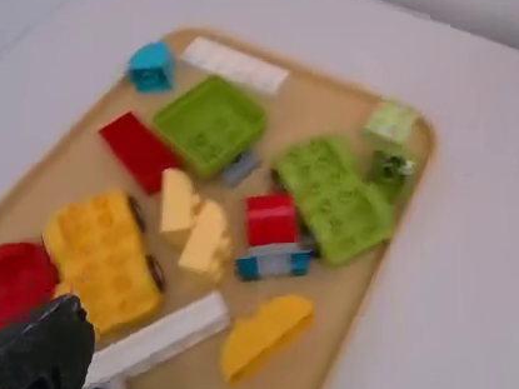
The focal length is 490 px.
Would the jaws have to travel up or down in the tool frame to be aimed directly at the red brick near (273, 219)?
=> down
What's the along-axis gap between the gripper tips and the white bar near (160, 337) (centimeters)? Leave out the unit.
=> 12.8
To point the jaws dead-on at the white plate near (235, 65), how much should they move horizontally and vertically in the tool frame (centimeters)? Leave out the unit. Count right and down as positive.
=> [-7.6, 5.3]
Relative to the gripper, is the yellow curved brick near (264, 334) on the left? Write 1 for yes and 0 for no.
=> 1
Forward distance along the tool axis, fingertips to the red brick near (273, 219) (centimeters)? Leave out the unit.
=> 20.4
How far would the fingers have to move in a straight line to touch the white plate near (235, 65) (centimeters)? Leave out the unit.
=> 36.3
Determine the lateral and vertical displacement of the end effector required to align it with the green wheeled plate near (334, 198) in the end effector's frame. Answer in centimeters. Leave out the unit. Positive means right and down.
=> [0.9, 10.9]
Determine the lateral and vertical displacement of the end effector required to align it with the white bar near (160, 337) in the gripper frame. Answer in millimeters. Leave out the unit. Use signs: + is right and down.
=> [-91, 143]
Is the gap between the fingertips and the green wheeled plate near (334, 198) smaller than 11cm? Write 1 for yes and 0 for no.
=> 0
